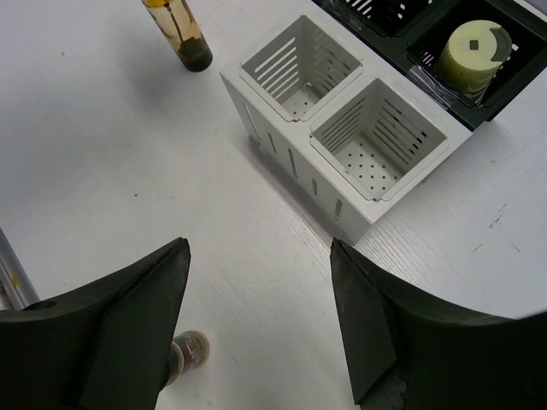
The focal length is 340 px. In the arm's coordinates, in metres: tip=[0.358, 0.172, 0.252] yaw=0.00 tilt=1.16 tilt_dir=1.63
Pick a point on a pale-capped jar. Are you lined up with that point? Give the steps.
Pale-capped jar: at (473, 51)
Going straight down, the gripper lands at: (296, 280)
Offset right in the image ≈ 0.152 m
Offset up in the image ≈ 0.170 m
Image right, in the arm's axes = (cos(yaw), sin(yaw)) = (cos(0.00), sin(0.00)) = (1.000, 0.000)
Image up, in the arm's axes = (-sin(yaw), cos(yaw)) = (0.000, 1.000)
Move = offset right × image right + offset up × image up = 0.152 × (1.000, 0.000) + 0.170 × (0.000, 1.000) = (0.152, 0.170) m
New position = tip + move = (0.358, 0.172) + (0.152, 0.170) = (0.510, 0.342) m
Distance to move = √(0.152² + 0.170²) = 0.228 m
Lined up (within 0.02 m)? 0.228 ≥ 0.02, so no
